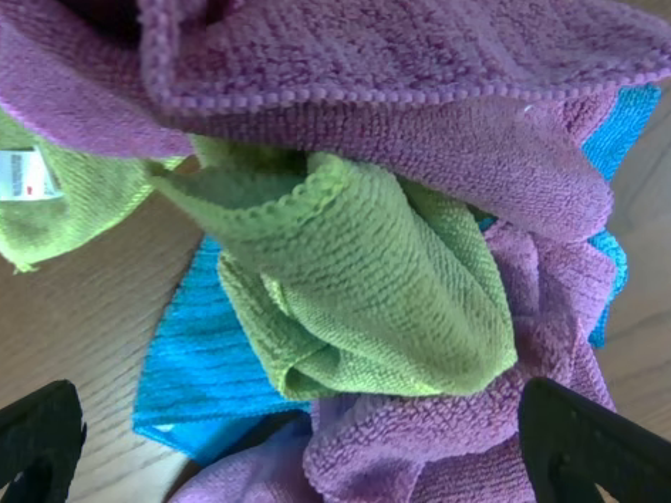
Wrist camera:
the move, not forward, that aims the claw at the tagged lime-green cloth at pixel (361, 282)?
right: 0.5 inches; up: 1.2 inches
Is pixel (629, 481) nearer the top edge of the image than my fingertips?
no
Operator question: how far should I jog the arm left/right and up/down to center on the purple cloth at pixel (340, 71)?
right: 0.4 inches; up: 2.6 inches
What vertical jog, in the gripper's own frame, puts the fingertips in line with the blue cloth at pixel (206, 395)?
down: 2.9 inches
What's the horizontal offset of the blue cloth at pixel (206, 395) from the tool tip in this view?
left: 1.5 inches
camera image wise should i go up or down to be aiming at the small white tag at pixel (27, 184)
up
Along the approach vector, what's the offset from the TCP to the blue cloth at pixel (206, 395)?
approx. 3.3 inches
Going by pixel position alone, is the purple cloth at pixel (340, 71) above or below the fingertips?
above
